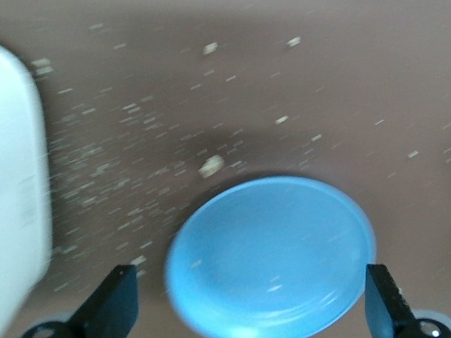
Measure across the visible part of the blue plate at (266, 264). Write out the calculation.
Actual span ~ 20.3 cm
Edge pixels: (175, 309), (364, 215)
Span in the image = sqrt((364 - 175)**2 + (309 - 215)**2) = 211 px
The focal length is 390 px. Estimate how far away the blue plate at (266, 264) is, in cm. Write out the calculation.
Distance from the camera = focal length * actual span / span in the image = 390 * 20.3 / 211 = 37.5 cm
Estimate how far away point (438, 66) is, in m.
0.35
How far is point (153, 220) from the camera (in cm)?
36.2
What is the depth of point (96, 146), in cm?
32.8
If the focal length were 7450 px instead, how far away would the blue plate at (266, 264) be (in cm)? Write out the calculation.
Distance from the camera = focal length * actual span / span in the image = 7450 * 20.3 / 211 = 716.8 cm
